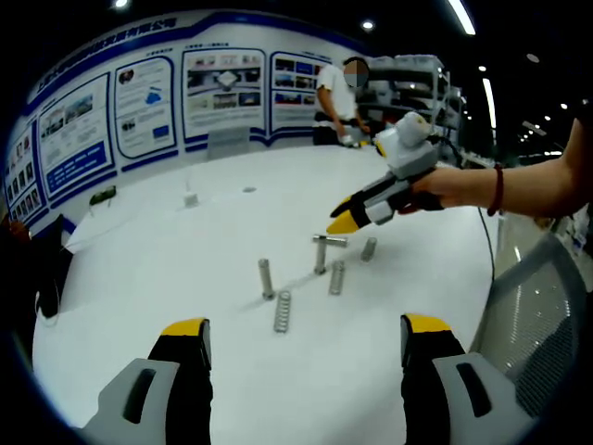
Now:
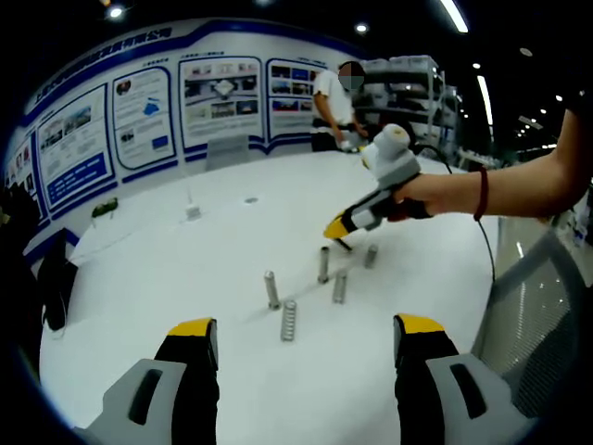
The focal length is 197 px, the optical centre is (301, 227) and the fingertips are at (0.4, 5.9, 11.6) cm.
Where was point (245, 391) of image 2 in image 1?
[236, 384]
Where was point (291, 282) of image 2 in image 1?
[286, 271]
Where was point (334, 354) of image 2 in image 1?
[330, 348]
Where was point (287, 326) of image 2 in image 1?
[281, 317]
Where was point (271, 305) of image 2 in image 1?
[265, 295]
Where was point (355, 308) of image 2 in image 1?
[352, 301]
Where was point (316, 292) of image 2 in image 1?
[312, 283]
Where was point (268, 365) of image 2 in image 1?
[260, 357]
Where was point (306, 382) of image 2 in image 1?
[299, 376]
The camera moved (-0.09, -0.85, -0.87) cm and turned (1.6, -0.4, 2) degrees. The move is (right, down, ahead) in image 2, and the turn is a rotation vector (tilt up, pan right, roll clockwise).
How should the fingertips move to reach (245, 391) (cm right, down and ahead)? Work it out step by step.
Match in image 1: (236, 384)
Lens distortion: too large to triangulate
Depth: about 14.0 cm
Right of the camera: about -5.7 cm
Down from the camera: about 16.5 cm
From the fingertips = (right, down, depth) - fingertips = (-5.7, 16.5, 14.0) - (0.4, 5.9, 11.6) = (-6.1, 10.6, 2.4) cm
If I closed now, would that point be between the fingertips? no
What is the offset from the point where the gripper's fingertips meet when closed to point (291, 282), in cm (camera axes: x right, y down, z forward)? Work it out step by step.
Match in image 1: (286, 271)
Lens distortion: small
Without the rotation = (286, 271) rotated by (-1.6, 0.4, -2) degrees = (289, 277)
Shift in y = 277 - 282 = -5 px, too small to triangulate
Depth: about 28.2 cm
Right of the camera: about -1.5 cm
Down from the camera: about 8.1 cm
From the fingertips = (right, down, depth) - fingertips = (-1.5, 8.1, 28.2) - (0.4, 5.9, 11.6) = (-1.9, 2.2, 16.6) cm
If I closed now, would that point be between the fingertips? no
